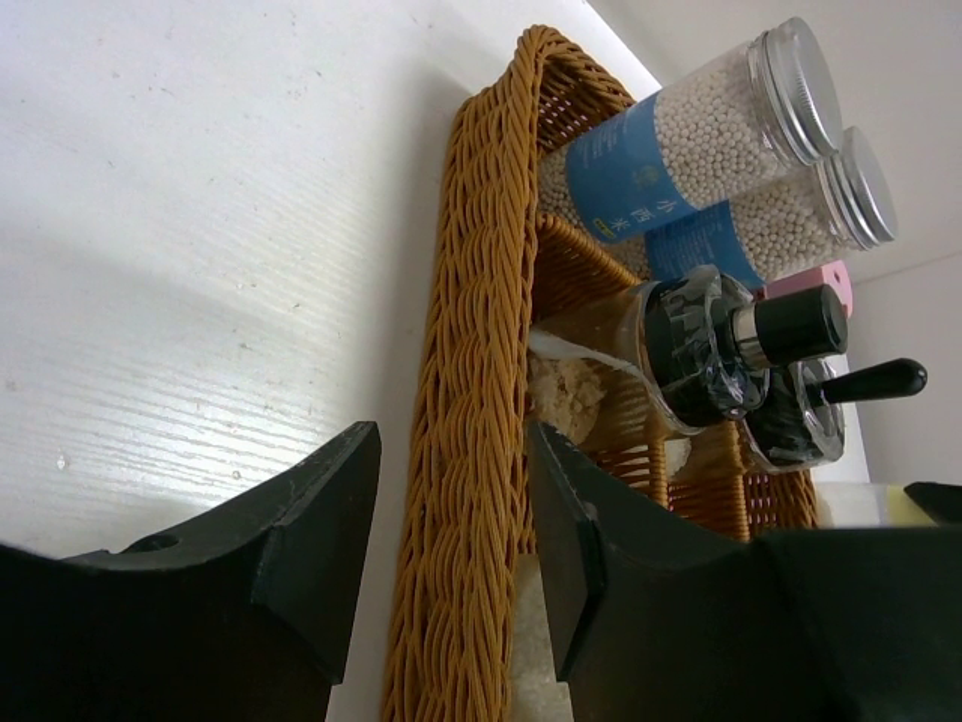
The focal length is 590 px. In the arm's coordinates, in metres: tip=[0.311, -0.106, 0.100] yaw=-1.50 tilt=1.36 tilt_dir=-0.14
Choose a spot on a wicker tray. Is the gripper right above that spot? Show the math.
Wicker tray: pixel (513, 263)
Spot straight below the gripper: (287, 484)
Error right in the picture: about 0.047 m
Error up in the picture: about 0.081 m
Picture right, in the arm's axes = (cos(yaw), sin(yaw)) = (cos(-1.50), sin(-1.50)) = (0.071, -0.997)
Picture up, in the arm's axes = (-sin(yaw), cos(yaw)) = (0.997, 0.071)
Move = error right * picture right + error up * picture up = 0.047 * (0.071, -0.997) + 0.081 * (0.997, 0.071) = (0.084, -0.041) m
Goal = tip + move = (0.311, -0.106) + (0.084, -0.041) = (0.395, -0.147) m
Length of the move = sqrt(0.084^2 + (-0.041)^2) = 0.093 m
Lined up (within 0.02 m)? 0.093 >= 0.02, so no
